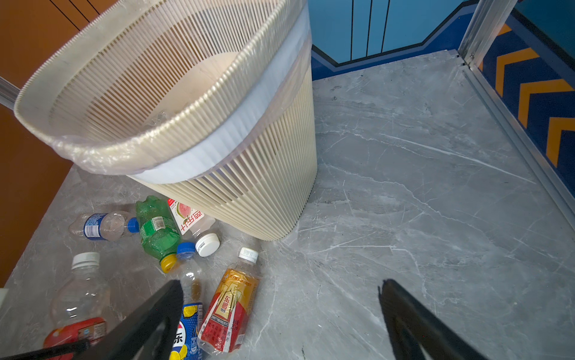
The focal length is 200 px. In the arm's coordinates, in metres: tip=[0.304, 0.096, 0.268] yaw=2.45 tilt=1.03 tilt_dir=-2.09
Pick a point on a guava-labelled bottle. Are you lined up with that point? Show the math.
Guava-labelled bottle: at (222, 330)
Spot straight below the gripper: (324, 298)
Gap right in the picture ~ -0.135 m
Gap up in the picture ~ -0.034 m
Picture right, in the arm's axes = (cos(yaw), sin(yaw)) = (cos(2.45), sin(2.45)) = (-0.770, 0.638)
Picture up, in the arm's axes = (-sin(yaw), cos(yaw)) = (-0.638, -0.770)
Move = gap right * picture right + gap up * picture up = -0.135 * (-0.770, 0.638) + (-0.034) * (-0.638, -0.770) = (0.126, -0.060) m
Goal = tip + move = (0.304, 0.096) + (0.126, -0.060) = (0.430, 0.036) m
Length of the move = sqrt(0.126**2 + (-0.060)**2) = 0.140 m
Lined up (within 0.02 m)? 0.140 >= 0.02, so no
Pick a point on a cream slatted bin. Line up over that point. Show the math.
Cream slatted bin: at (172, 99)
Spot straight below the gripper: (324, 298)
Gap right in the picture ~ -0.193 m
Gap up in the picture ~ 0.260 m
Picture right, in the arm's axes = (cos(yaw), sin(yaw)) = (cos(2.45), sin(2.45)) = (-0.770, 0.638)
Picture up, in the arm's axes = (-sin(yaw), cos(yaw)) = (-0.638, -0.770)
Move = gap right * picture right + gap up * picture up = -0.193 * (-0.770, 0.638) + 0.260 * (-0.638, -0.770) = (-0.017, -0.323) m
Goal = tip + move = (0.304, 0.096) + (-0.017, -0.323) = (0.287, -0.227) m
Length of the move = sqrt((-0.017)**2 + (-0.323)**2) = 0.323 m
Lined up before the move (within 0.02 m)? 0.323 >= 0.02, so no
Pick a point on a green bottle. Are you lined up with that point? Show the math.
Green bottle: at (158, 228)
Spot straight below the gripper: (324, 298)
Gap right in the picture ~ -0.287 m
Gap up in the picture ~ 0.110 m
Picture right, in the arm's axes = (cos(yaw), sin(yaw)) = (cos(2.45), sin(2.45)) = (-0.770, 0.638)
Picture up, in the arm's axes = (-sin(yaw), cos(yaw)) = (-0.638, -0.770)
Move = gap right * picture right + gap up * picture up = -0.287 * (-0.770, 0.638) + 0.110 * (-0.638, -0.770) = (0.151, -0.268) m
Goal = tip + move = (0.304, 0.096) + (0.151, -0.268) = (0.455, -0.172) m
Length of the move = sqrt(0.151**2 + (-0.268)**2) = 0.308 m
Lined up (within 0.02 m)? 0.308 >= 0.02, so no
